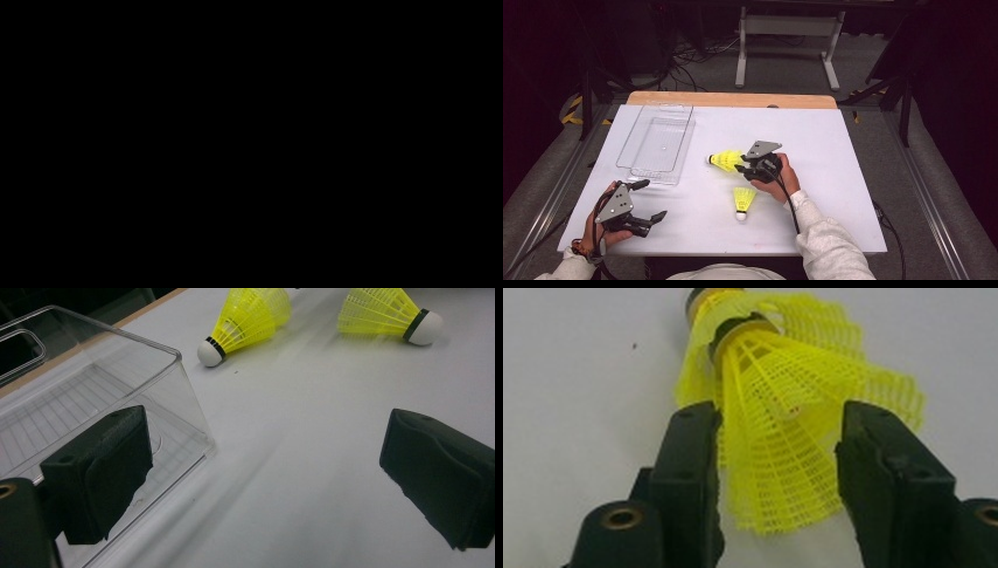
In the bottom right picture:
farther one between the point at (760,343) and the point at (977,295): the point at (977,295)
line length the nested shuttlecocks at (775,395) to the point at (829,341): 4.6 centimetres
the nested shuttlecocks at (775,395) range from camera: 11.1 centimetres
the point at (829,341) depth from viewpoint: 14.9 centimetres
